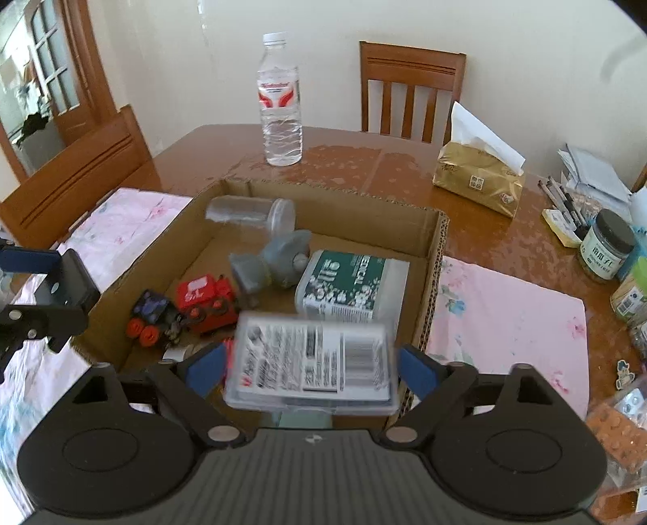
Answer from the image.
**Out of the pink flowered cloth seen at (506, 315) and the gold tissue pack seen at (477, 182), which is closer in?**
The pink flowered cloth.

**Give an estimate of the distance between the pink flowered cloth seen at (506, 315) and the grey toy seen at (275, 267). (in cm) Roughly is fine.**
approx 23 cm

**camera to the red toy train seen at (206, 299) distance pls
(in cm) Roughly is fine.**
The camera is 24 cm from the red toy train seen at (206, 299).

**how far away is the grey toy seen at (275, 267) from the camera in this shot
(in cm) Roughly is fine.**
Approximately 25 cm.

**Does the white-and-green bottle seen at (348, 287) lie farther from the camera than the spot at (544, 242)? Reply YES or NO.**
NO

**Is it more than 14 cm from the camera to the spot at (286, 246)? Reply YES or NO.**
YES

